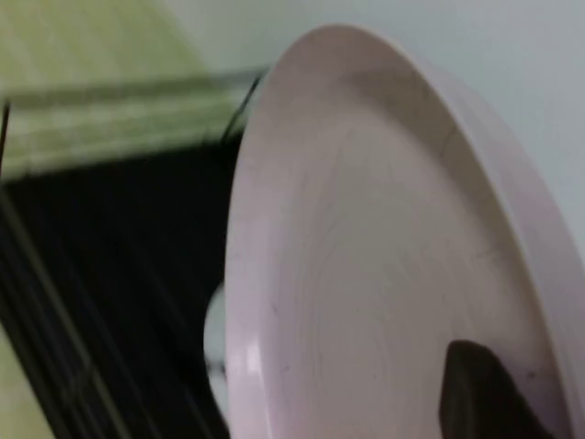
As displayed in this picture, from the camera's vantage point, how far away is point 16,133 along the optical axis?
49.0 cm

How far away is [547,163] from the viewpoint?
1.342ft

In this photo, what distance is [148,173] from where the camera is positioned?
528 millimetres

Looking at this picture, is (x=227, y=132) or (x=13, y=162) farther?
(x=227, y=132)

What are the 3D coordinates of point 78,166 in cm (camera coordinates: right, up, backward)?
(-18.9, 4.7, -49.7)

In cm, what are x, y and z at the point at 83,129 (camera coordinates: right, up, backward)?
(-19.2, 8.3, -51.8)

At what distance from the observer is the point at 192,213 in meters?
0.533

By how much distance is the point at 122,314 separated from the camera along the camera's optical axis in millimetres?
458

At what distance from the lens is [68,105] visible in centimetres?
52.8

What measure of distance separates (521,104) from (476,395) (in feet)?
1.181

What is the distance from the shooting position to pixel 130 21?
24.15 inches

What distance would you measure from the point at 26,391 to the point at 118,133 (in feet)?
0.797

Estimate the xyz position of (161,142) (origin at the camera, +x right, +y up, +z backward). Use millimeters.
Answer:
(-129, 76, -552)

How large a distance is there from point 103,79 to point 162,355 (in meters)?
0.283

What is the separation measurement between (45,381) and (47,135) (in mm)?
213

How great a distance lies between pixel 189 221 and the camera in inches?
20.75

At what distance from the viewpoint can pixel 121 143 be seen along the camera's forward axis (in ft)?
1.739

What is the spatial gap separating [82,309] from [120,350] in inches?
1.73

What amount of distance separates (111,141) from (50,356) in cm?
20.6

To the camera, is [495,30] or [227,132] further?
[227,132]
